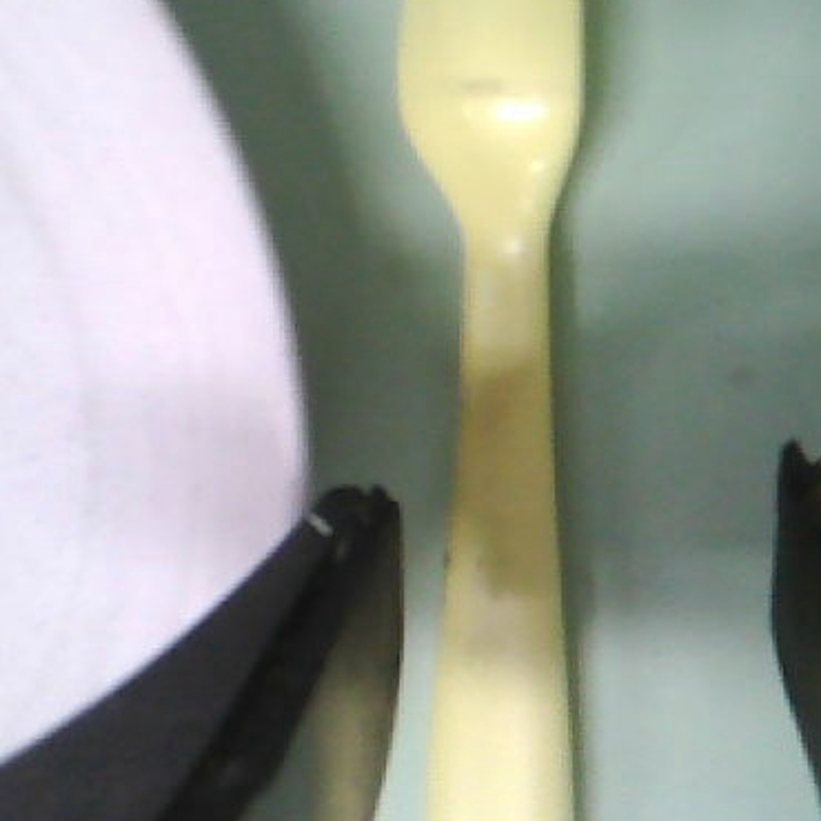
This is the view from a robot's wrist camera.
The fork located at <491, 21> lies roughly 2.8 in from the fingertips.
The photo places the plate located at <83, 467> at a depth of 6.3 in.
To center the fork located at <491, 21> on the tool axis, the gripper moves 0.5 in left and 2.0 in up.
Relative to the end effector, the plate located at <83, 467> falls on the left.
